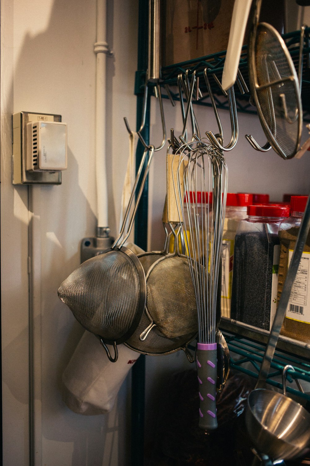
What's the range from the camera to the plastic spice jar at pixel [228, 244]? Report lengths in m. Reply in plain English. The depth of the plastic spice jar at pixel [228, 244] is 1.128 m.
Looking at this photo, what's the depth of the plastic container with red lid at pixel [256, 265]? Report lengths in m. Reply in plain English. The z-distance from the camera to the plastic container with red lid at pixel [256, 265] is 1.049 m.
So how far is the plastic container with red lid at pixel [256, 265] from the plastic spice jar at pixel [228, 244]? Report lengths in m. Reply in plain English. The vector from the plastic container with red lid at pixel [256, 265] to the plastic spice jar at pixel [228, 244] has a length of 0.095 m.
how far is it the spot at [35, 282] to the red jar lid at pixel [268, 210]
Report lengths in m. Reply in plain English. Straight-line distance, the spot at [35, 282] to the red jar lid at pixel [268, 210]: 0.460 m.
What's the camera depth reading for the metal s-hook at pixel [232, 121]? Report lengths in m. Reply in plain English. Relative to the camera, the metal s-hook at pixel [232, 121] sits at a depth of 1.007 m.
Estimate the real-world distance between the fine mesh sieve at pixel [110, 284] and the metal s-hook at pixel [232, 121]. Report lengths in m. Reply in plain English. A string stretched from the fine mesh sieve at pixel [110, 284] to the metal s-hook at pixel [232, 121] would measure 0.335 m.
